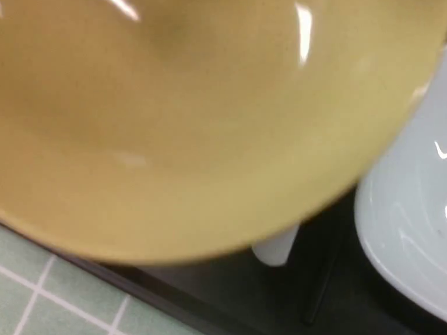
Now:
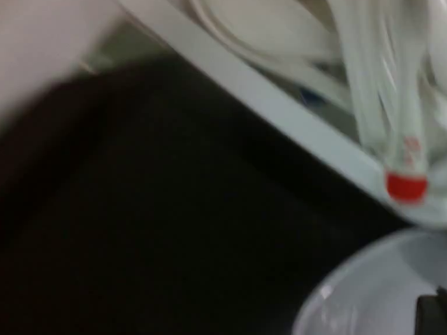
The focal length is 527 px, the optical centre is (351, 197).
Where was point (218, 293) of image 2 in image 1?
out of view
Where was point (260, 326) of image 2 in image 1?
out of view
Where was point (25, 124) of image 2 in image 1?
out of view
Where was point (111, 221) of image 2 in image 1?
out of view
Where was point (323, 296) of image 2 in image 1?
out of view
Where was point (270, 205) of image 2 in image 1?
out of view
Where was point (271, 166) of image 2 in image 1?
out of view
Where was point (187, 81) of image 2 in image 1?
out of view
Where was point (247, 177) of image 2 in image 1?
out of view
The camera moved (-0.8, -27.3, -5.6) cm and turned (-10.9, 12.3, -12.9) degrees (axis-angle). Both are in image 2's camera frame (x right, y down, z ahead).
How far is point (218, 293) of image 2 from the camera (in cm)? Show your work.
In image 1: out of view, so can't triangulate
Estimated depth ≈ 30.5 cm
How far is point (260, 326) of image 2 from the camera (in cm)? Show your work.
In image 1: out of view, so can't triangulate
Estimated depth ≈ 30.3 cm
